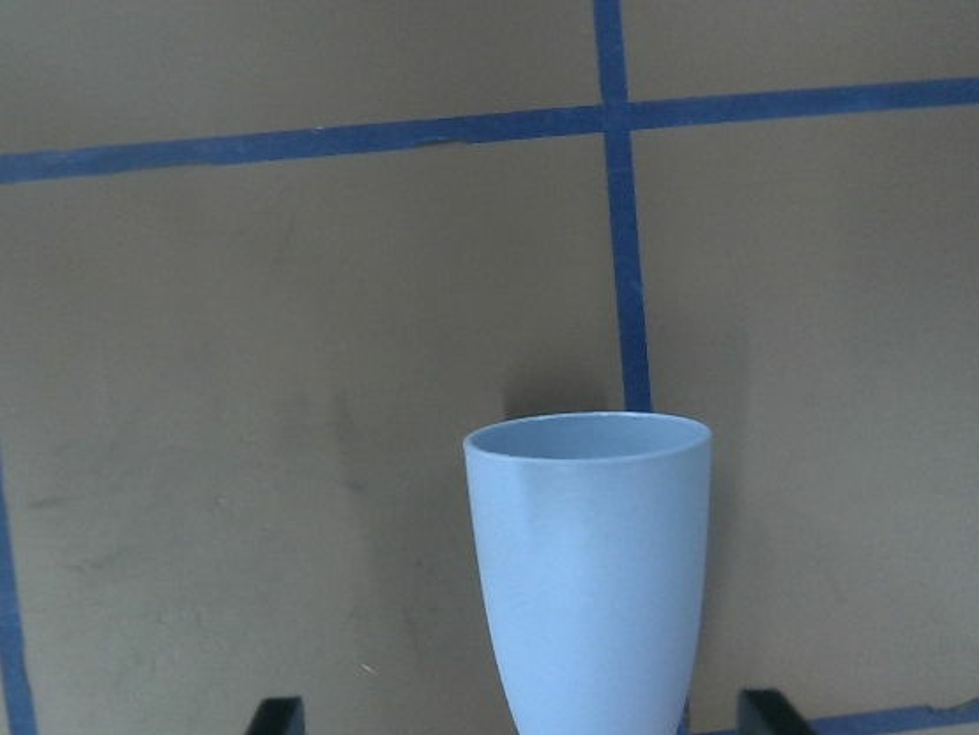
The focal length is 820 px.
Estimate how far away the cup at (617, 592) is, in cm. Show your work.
Physical size ≈ 6.8 cm
Endpoints: (483, 592), (702, 592)
Apparent size = 702 − 483 = 219 px
Distance = focal length × physical size ÷ apparent size = 820 × 6.8 ÷ 219 = 25.5 cm
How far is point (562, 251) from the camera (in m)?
0.30
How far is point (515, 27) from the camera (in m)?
0.29
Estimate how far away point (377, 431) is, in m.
0.30
